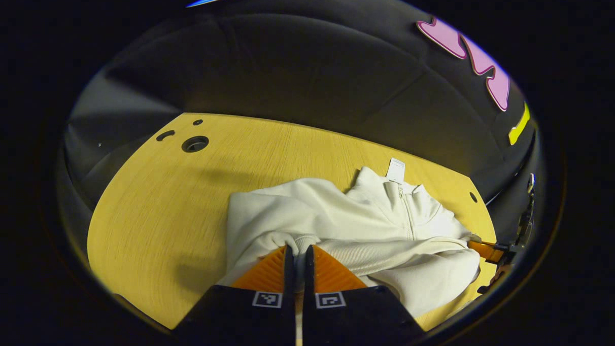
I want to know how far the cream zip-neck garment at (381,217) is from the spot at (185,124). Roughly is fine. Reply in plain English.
The spot at (185,124) lies at a distance from the cream zip-neck garment at (381,217) of about 0.44 m.
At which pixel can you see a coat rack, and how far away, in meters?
The camera can't see the coat rack from here.
